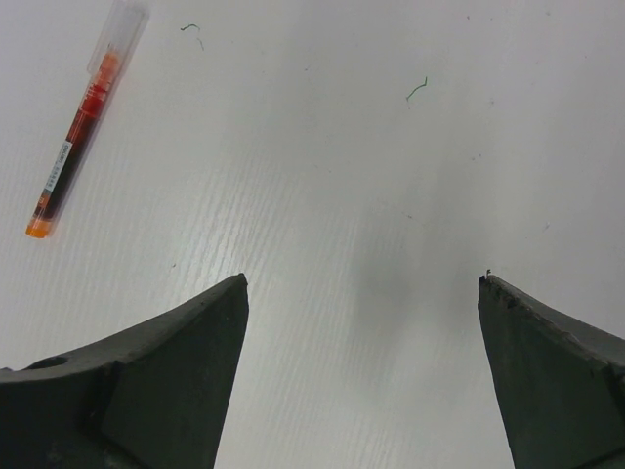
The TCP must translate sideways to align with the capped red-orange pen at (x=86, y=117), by 15.9 centimetres to the left.
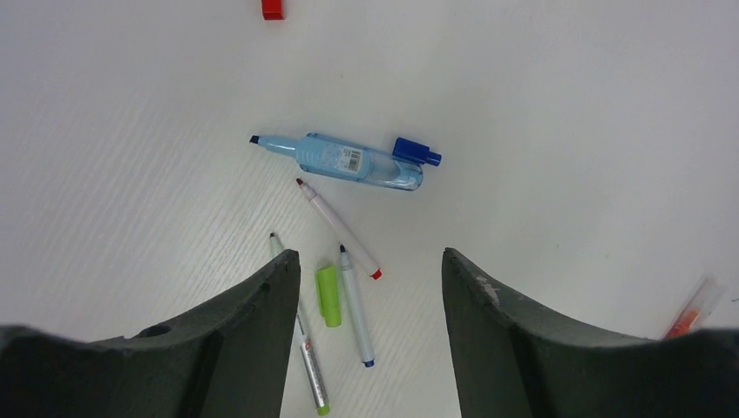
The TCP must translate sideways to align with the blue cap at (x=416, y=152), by 3.1 centimetres to the right.
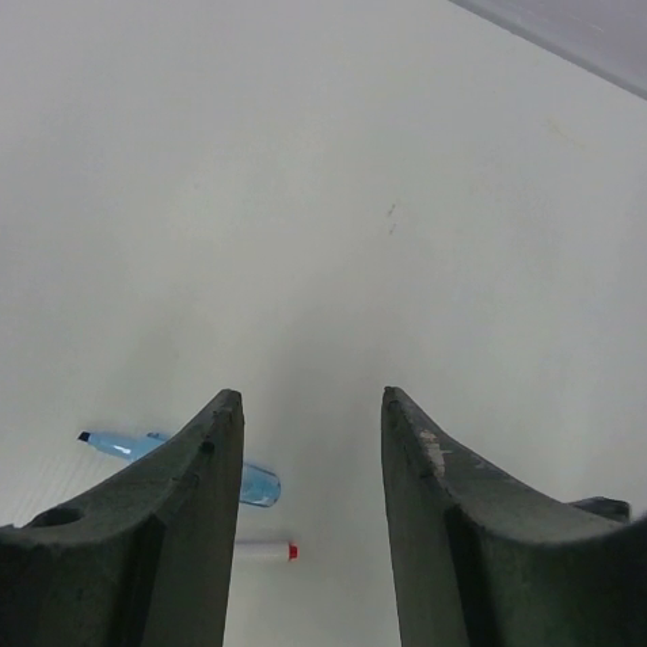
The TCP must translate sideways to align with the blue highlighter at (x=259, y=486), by 3.3 centimetres to the left.
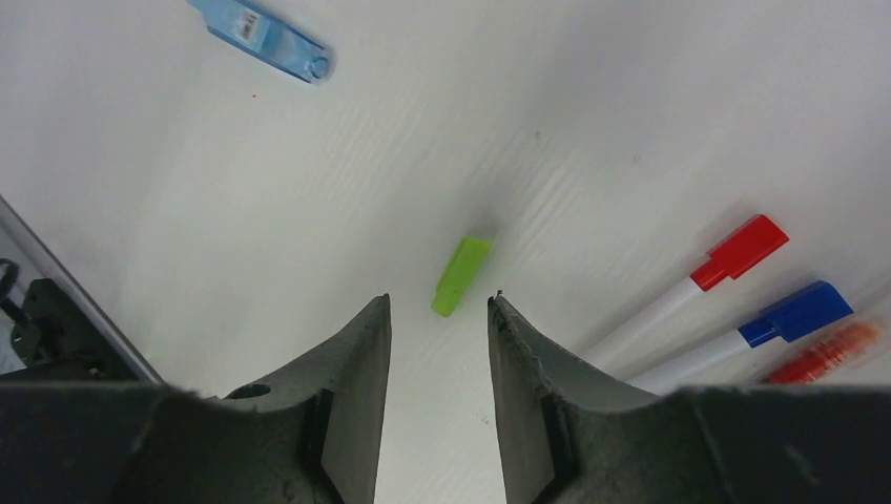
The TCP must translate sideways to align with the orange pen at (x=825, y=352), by 14.1 centimetres to the right.
